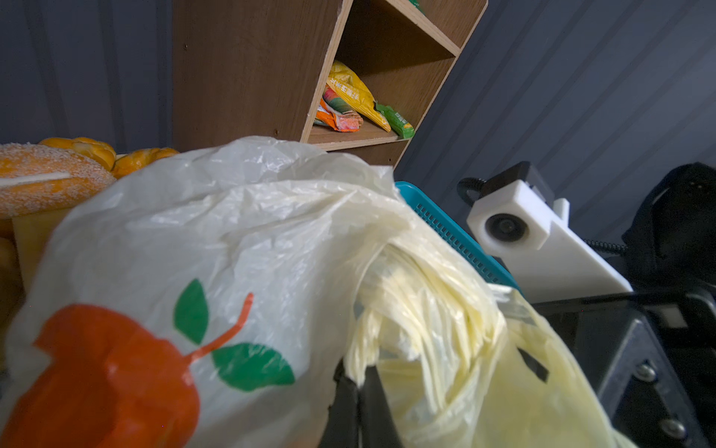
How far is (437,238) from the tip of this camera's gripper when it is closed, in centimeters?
6.2

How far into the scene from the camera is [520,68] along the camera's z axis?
47.0 cm

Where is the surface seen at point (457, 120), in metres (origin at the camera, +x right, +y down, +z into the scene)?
(0.216, -0.211, 0.549)

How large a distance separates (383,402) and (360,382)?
1.0 centimetres

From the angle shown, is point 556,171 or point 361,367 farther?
point 556,171

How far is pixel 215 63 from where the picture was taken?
30.8 cm

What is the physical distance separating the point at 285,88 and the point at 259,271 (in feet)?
0.728

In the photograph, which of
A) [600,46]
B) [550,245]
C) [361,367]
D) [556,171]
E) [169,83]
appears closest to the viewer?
[361,367]

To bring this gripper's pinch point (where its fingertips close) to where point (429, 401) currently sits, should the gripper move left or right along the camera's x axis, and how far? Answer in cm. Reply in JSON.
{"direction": "right", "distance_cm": 2.6}

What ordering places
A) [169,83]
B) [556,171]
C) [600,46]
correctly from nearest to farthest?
[169,83], [600,46], [556,171]

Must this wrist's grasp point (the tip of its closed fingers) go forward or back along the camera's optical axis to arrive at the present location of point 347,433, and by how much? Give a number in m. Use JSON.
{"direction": "back", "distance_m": 0.034}

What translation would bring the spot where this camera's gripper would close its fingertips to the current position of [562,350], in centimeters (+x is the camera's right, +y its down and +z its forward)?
(8.5, -0.3, 0.9)

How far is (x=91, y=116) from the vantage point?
0.323 meters

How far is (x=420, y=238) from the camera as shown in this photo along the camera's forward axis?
0.110m

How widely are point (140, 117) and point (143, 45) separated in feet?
0.304

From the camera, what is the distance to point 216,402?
0.082 metres

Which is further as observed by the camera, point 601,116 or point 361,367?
point 601,116

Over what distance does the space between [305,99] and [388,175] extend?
0.154 metres

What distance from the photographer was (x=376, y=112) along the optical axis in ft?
1.372

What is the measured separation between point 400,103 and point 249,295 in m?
0.499

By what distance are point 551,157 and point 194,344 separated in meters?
0.619

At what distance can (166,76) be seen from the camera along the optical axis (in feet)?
1.200

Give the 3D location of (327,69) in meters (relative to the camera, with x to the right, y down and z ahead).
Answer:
(-0.028, -0.133, 0.230)

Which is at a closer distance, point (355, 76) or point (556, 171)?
point (355, 76)

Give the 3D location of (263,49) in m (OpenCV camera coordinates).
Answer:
(-0.097, -0.169, 0.258)

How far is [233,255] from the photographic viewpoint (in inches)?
3.56

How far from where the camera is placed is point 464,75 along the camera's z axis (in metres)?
0.515
